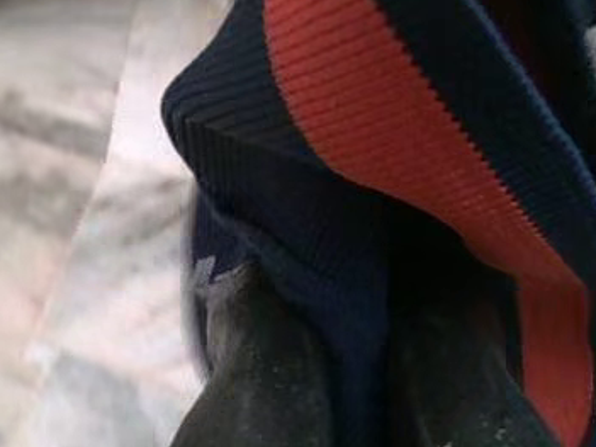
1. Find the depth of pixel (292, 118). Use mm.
62mm
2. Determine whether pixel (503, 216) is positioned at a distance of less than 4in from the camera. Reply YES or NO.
YES
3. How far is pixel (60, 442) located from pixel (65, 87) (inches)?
22.9in
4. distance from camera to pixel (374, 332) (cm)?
6.9cm
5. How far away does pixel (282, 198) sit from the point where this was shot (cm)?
7.1cm
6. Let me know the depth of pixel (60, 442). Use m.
0.742m
